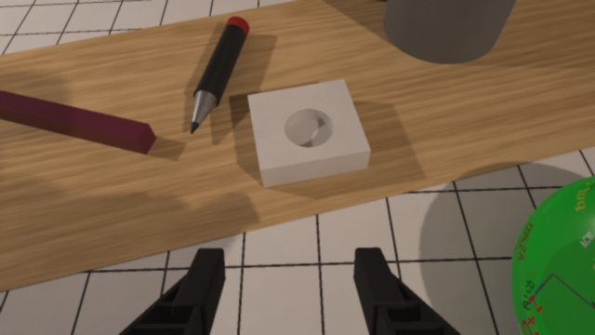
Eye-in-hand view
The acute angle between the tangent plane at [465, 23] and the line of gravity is 0°.
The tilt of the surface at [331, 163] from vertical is 0°.
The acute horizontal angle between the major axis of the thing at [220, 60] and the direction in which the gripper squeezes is 78°.
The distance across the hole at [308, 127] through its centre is 30 millimetres.
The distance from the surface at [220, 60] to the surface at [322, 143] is 100 millimetres.
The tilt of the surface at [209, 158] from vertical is 90°.
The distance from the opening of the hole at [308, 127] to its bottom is 10 millimetres.
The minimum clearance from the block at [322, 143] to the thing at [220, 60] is 23 millimetres.
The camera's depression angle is 57°.
